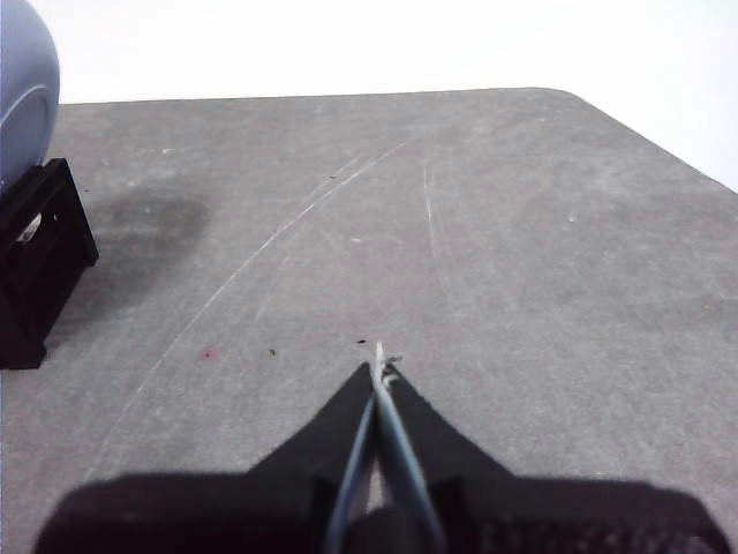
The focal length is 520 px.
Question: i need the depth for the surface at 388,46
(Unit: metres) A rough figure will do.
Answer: 0.71

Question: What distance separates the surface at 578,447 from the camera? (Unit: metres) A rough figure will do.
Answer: 0.25

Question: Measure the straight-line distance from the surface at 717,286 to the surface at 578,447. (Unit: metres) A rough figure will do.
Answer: 0.19

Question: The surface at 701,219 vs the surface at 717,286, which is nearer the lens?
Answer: surface at 717,286

